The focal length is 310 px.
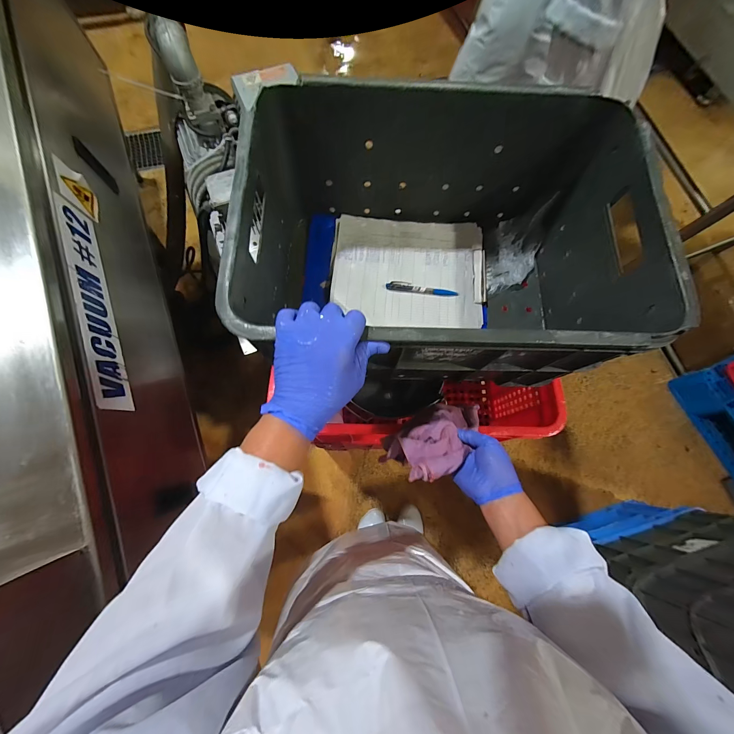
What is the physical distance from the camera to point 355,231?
0.607m

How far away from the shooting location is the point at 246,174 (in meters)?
0.360

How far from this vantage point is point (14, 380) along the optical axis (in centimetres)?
36.6

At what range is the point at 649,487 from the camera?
1147 mm

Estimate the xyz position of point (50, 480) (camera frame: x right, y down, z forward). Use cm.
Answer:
(-35.9, 12.9, 35.3)

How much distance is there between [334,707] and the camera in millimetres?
160

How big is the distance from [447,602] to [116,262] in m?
0.763

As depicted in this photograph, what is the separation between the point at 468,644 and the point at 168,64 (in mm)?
1165

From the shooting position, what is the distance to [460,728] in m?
0.132

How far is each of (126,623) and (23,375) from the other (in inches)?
13.44

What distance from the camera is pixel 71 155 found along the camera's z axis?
53.1 centimetres

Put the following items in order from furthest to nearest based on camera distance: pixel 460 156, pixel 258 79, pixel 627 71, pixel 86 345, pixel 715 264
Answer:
1. pixel 715 264
2. pixel 258 79
3. pixel 627 71
4. pixel 460 156
5. pixel 86 345

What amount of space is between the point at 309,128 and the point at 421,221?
0.263 m

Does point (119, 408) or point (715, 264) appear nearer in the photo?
point (119, 408)

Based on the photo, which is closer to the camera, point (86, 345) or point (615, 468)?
point (86, 345)

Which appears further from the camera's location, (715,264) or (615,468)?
(715,264)

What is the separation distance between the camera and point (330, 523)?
1132mm

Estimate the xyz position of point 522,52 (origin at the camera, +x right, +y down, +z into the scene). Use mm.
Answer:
(316, -640, 636)

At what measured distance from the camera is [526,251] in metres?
0.600

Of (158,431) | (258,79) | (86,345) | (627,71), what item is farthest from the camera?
(258,79)

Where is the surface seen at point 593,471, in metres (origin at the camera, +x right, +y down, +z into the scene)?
(0.871, 0.400, 1.198)

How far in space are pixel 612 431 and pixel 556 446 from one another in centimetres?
30.2

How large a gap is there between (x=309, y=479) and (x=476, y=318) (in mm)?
886
